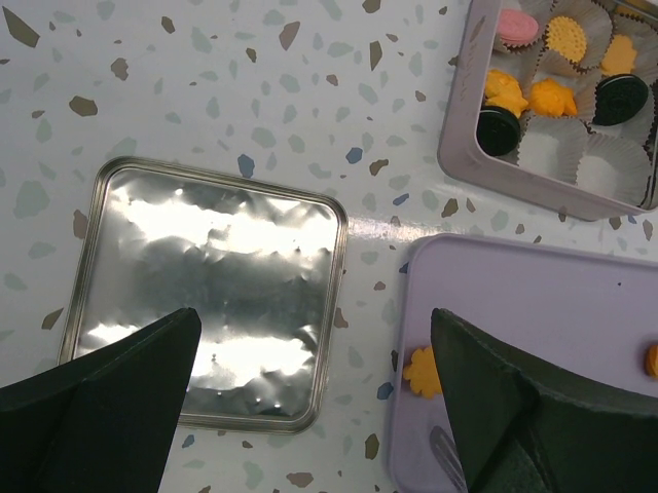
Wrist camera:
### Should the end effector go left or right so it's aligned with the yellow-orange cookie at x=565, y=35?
right

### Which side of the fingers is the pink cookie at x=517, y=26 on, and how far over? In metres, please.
0.166 right

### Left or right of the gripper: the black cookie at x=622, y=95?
right

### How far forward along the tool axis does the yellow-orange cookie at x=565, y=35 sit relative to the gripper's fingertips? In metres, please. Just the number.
0.305

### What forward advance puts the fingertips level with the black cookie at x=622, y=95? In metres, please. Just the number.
0.254

